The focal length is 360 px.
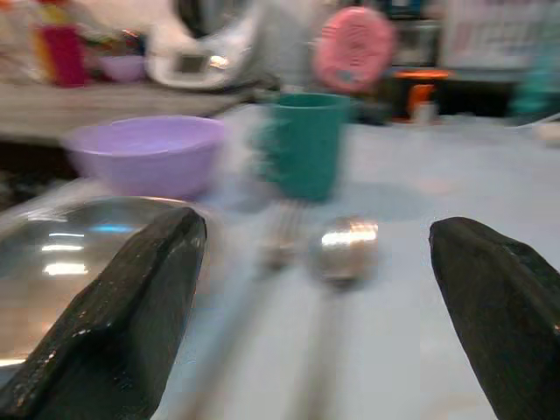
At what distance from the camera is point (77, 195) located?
1.166ft

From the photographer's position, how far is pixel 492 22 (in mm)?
597

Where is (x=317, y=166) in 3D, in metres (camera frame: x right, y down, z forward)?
(0.032, -0.035, 0.315)

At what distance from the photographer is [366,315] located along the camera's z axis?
207mm

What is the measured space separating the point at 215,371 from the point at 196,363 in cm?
1.2

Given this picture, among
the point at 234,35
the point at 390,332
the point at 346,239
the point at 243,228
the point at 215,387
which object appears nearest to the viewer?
the point at 215,387

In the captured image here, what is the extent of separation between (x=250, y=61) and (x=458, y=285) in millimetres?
868

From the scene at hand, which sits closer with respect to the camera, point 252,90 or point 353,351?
point 353,351

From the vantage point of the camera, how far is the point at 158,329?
69mm

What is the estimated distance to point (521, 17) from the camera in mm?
581

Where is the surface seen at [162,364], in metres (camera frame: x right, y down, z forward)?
(-0.024, 0.032, 0.072)

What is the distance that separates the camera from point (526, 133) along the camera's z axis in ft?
1.815

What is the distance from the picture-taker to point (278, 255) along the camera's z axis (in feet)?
0.827

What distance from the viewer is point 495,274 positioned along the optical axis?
70 mm

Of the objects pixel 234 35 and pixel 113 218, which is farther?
pixel 234 35

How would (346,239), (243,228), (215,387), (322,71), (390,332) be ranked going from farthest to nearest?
(322,71) > (243,228) > (346,239) > (390,332) > (215,387)

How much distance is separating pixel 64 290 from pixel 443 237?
227 mm

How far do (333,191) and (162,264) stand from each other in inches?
11.04

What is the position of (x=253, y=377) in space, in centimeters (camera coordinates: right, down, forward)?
(-1.3, 8.1, 17.0)

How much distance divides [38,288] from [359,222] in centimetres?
21.1

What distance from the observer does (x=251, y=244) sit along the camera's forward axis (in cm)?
27.1

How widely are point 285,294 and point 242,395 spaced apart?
71 mm

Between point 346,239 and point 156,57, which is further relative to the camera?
point 156,57
